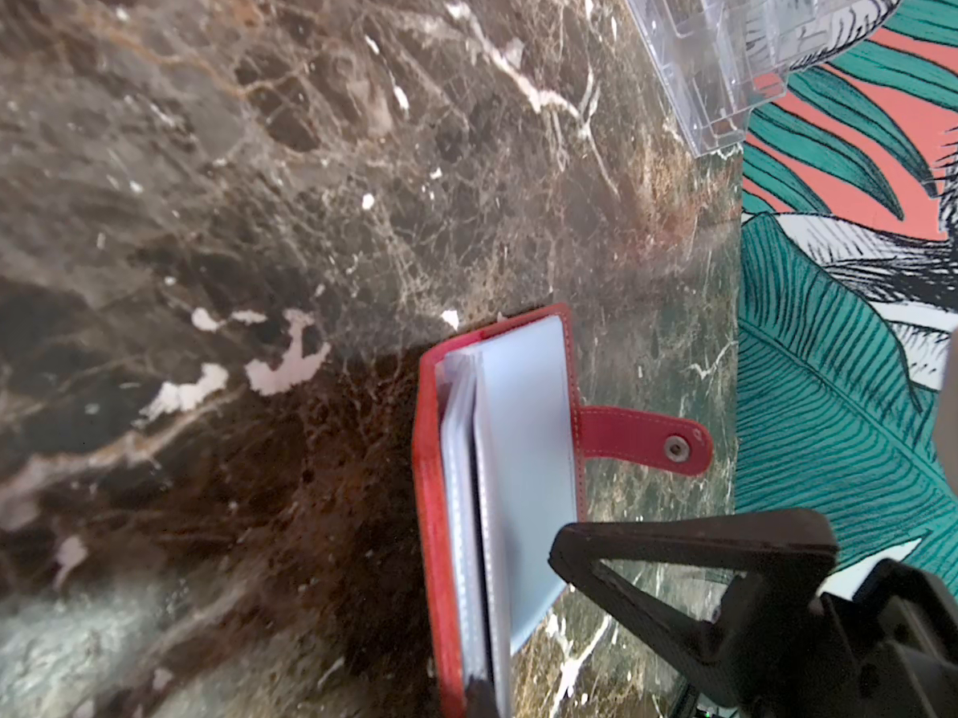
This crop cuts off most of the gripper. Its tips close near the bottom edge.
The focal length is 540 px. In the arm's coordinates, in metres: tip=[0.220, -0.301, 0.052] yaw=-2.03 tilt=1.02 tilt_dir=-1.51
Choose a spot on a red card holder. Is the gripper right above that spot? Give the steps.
Red card holder: pixel (665, 442)
Spot straight below the gripper: (299, 652)
Offset right in the image ≈ 0.131 m
Offset up in the image ≈ 0.035 m
Image right, in the arm's axes = (cos(yaw), sin(yaw)) = (cos(-2.03), sin(-2.03)) = (-0.443, -0.896)
Image up, in the arm's axes = (-sin(yaw), cos(yaw)) = (0.896, -0.443)
Move = offset right × image right + offset up × image up = 0.131 × (-0.443, -0.896) + 0.035 × (0.896, -0.443) = (-0.027, -0.133) m
New position = tip + move = (0.220, -0.301) + (-0.027, -0.133) = (0.193, -0.434) m
Distance to move = √((-0.027)² + (-0.133)²) = 0.136 m
Lined up (within 0.02 m)? 0.136 ≥ 0.02, so no
